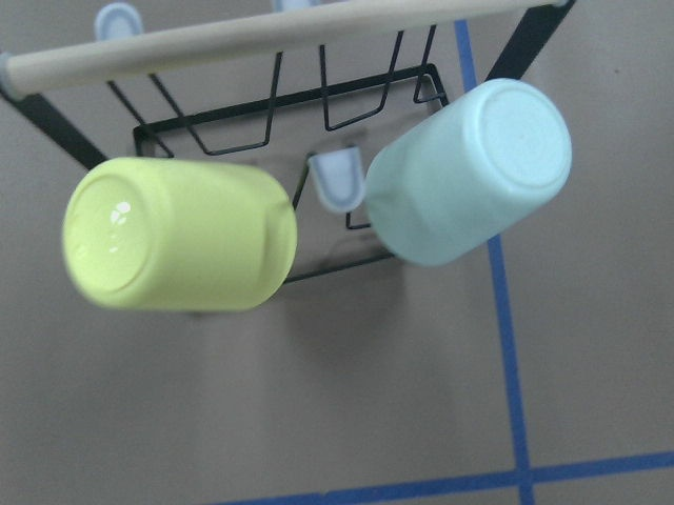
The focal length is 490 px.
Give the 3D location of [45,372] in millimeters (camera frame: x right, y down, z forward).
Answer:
(-199, 81, 334)

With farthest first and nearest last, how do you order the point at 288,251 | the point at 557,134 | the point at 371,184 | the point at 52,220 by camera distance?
the point at 52,220 → the point at 371,184 → the point at 288,251 → the point at 557,134

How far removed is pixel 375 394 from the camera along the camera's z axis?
0.339 metres

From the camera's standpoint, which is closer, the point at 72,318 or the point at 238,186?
the point at 238,186

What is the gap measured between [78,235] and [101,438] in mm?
194

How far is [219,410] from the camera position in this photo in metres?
0.333

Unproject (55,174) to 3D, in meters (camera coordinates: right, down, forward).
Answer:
(-0.207, -0.059, 0.358)

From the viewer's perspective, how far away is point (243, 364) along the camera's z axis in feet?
1.114

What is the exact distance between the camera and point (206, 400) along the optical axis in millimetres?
334

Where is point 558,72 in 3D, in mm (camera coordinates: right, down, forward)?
(176, -146, 389)

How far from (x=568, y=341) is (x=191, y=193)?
28.6 cm

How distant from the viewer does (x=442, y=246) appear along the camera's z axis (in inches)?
9.90

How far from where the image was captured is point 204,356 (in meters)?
0.340

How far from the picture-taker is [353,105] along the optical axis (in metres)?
0.376

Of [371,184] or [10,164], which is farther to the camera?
[10,164]

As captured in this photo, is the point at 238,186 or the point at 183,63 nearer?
the point at 183,63

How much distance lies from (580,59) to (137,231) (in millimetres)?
371

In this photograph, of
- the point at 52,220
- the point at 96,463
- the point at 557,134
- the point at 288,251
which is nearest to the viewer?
the point at 557,134

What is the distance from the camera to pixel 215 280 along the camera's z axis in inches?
8.50

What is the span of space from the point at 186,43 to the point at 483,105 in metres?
0.122

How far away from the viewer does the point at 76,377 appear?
33.4cm

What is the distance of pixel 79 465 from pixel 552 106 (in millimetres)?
354

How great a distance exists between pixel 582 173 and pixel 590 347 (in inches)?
5.18
